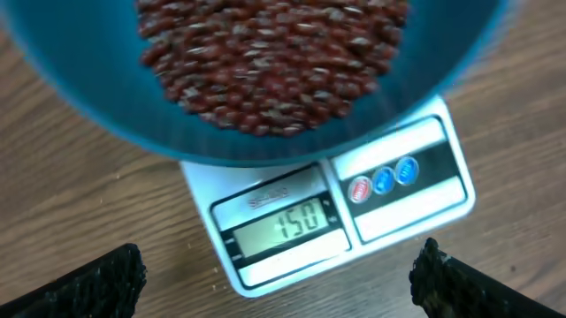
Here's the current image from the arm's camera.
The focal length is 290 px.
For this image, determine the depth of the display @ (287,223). ~165 millimetres.
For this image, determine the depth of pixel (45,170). ~189 millimetres.
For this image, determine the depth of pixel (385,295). ~180 millimetres.
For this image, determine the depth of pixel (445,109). ~163 millimetres.
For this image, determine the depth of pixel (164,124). ~109 millimetres.
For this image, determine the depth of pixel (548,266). ~178 millimetres.
